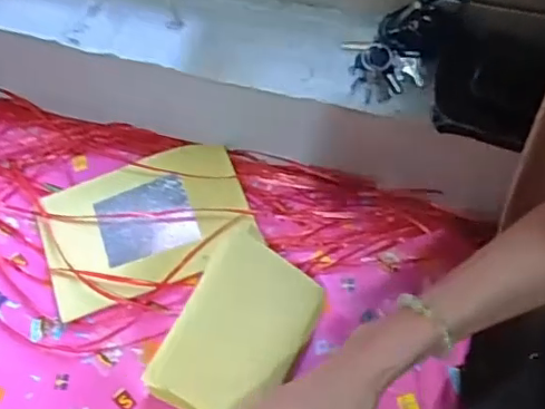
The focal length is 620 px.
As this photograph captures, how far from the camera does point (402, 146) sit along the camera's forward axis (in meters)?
0.650

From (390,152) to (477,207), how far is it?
0.402ft

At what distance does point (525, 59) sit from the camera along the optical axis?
617mm

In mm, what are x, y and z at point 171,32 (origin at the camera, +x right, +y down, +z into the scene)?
(-114, -193, 693)

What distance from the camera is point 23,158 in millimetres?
766

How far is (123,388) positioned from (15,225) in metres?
0.243

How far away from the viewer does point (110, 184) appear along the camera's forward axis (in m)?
0.730

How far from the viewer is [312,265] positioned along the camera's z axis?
684mm

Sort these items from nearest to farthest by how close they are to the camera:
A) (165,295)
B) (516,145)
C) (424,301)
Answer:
(424,301) → (516,145) → (165,295)

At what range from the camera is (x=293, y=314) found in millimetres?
597

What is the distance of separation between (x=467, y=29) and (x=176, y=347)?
41.3cm

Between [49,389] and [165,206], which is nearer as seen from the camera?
[49,389]

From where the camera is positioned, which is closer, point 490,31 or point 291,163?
point 490,31

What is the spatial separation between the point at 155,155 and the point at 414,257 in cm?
32.2

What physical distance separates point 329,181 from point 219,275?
20.6 centimetres

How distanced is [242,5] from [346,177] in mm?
226

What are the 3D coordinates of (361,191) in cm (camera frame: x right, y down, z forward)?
(10.2, -1.5, 72.0)

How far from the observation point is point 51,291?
26.60 inches

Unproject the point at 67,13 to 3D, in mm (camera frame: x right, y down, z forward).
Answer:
(-239, -222, 713)

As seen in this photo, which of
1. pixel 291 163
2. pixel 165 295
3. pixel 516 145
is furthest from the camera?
pixel 291 163

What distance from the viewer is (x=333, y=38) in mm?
676

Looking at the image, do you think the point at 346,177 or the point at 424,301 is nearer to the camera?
the point at 424,301

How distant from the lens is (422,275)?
2.225 feet
